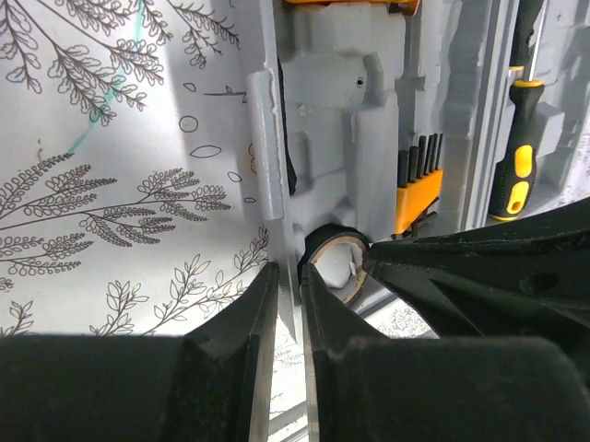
### Guess how far the spot at (269,311) is from the lens.
10.3 centimetres

### Which is closer to the camera if you compare the spot at (408,331) and the spot at (292,413)?
The spot at (292,413)

### Can you tell me whether the spot at (98,170) or the spot at (390,93) is closer to the camera?
The spot at (98,170)

### From this vantage point, how far off is the spot at (198,316)?
14.9 centimetres

### Depth to the spot at (469,261), please.
12.4 centimetres

### How far does the spot at (98,170) sit from the spot at (198,316)?
7.0 centimetres

